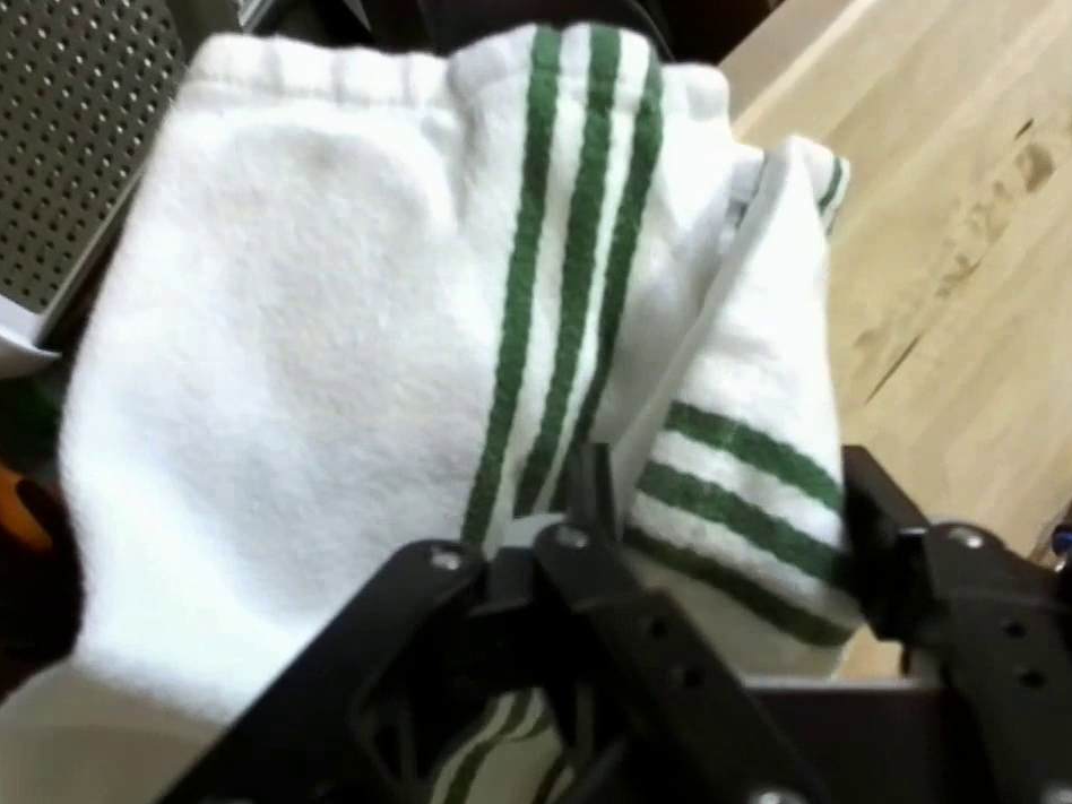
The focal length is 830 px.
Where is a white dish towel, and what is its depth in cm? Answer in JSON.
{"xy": [472, 261], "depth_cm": 15.7}
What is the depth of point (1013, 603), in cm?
10.2
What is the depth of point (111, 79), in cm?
22.3
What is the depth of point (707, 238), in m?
0.16
